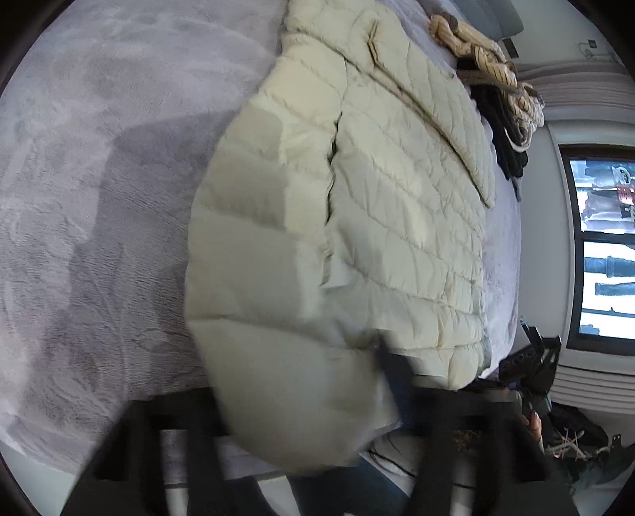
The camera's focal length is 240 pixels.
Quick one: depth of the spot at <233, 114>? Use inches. The camera sees the spot at <233, 114> at a depth of 5.0 inches.
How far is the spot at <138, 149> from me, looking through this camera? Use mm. From the viewpoint of this photo, the spot at <138, 149> is 94 millimeters away.
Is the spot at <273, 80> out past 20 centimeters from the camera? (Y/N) N
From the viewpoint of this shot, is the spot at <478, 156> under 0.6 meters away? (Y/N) Y
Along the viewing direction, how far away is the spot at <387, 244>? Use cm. The spot at <387, 244> has a depth from the camera of 16.5 centimeters.
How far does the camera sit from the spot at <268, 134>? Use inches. The z-distance from the camera to the spot at <268, 134> is 4.4 inches.
